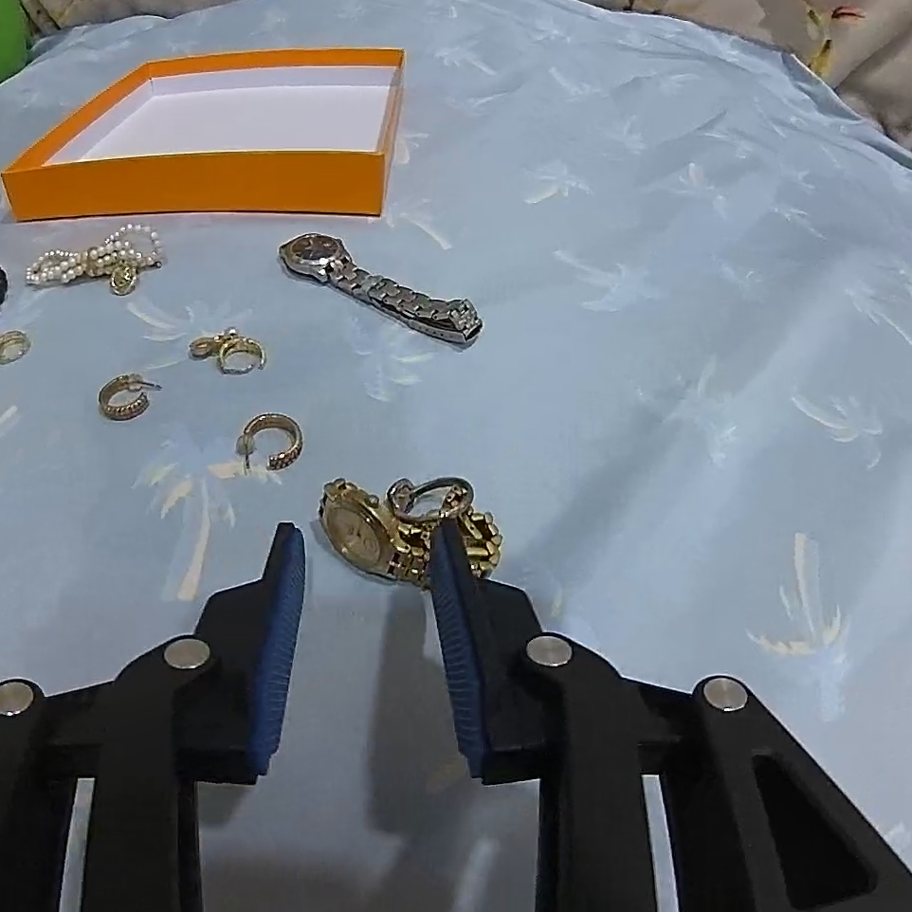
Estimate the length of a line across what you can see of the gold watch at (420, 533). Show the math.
Actual size ≈ 4.4 cm
Endpoints: (325, 532), (500, 535)
Apparent size = √((500 − 325)² + (535 − 532)²) = 175 px
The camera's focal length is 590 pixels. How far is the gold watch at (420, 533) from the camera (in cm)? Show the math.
Depth = focal length × actual size ÷ apparent size = 590 × 4.4 ÷ 175 = 14.8 cm
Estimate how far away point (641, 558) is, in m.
0.14
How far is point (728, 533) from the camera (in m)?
0.14
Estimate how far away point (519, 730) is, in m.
0.07
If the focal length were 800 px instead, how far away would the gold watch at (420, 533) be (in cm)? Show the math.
Depth = focal length × actual size ÷ apparent size = 800 × 4.4 ÷ 175 = 20.1 cm
